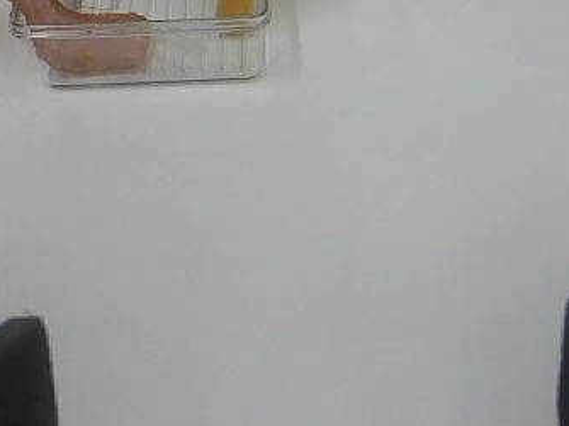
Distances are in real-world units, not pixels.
straight-line distance the spot at (464,90) to the spot at (478,245) ... 0.098 m.
the spot at (478,138) distance from viewpoint ... 0.436 m.
the spot at (469,335) depth from viewpoint ... 0.374 m.
estimated depth of the spot at (478,245) ... 0.400 m.
the spot at (99,70) depth value ... 0.453 m.
